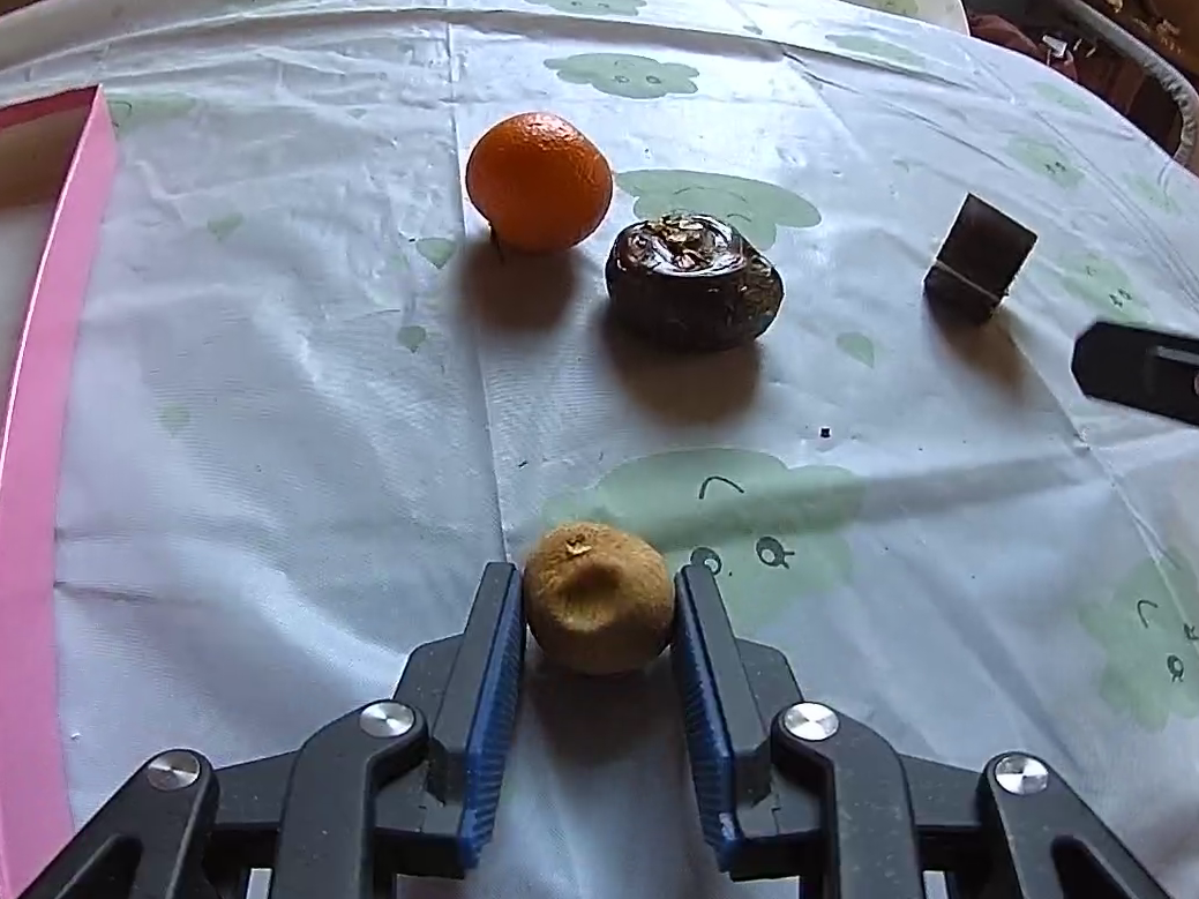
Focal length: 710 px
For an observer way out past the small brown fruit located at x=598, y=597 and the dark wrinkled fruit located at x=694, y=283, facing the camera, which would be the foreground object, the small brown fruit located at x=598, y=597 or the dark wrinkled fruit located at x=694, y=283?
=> the dark wrinkled fruit
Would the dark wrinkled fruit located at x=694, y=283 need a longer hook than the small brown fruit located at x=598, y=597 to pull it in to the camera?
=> yes
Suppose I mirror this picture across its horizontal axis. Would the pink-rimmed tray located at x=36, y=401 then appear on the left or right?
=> left
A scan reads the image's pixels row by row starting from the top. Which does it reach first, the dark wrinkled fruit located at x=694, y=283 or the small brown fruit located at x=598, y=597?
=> the dark wrinkled fruit
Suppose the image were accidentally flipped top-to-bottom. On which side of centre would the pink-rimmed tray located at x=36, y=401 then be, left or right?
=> left
